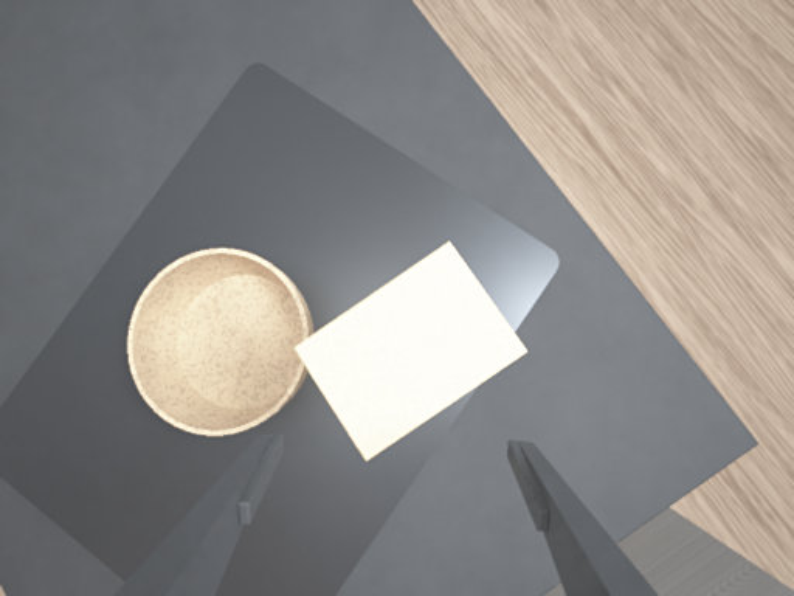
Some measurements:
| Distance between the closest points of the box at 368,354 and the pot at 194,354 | 1.4 inches |
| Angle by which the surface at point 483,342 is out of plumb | 90 deg |
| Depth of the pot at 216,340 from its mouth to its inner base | 1.8 inches |
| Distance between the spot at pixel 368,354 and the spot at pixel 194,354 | 10.2 inches |
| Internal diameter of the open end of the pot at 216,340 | 4.8 inches |
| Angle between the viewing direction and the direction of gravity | 7 deg |
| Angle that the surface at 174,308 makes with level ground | 72 deg |
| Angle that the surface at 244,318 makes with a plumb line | 90 deg |
